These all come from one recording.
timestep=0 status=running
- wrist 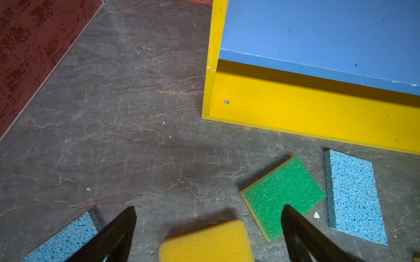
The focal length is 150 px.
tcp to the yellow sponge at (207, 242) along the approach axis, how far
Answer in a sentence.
In the pointing direction, the distance still to close between the jaws and the yellow sponge at (207, 242) is 44 mm.
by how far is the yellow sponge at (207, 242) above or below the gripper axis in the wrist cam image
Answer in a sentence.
In the wrist view, the vertical jog that puts the tool tip in line with the yellow sponge at (207, 242) is 112 mm down.
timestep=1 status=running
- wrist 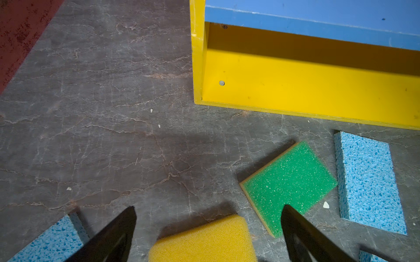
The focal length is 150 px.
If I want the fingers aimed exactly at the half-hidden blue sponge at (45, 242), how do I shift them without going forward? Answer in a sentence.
The end effector points straight at the half-hidden blue sponge at (45, 242) after shifting 178 mm left and 89 mm down.
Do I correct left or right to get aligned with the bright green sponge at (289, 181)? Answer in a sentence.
Relative to my fingers, the bright green sponge at (289, 181) is on my right.
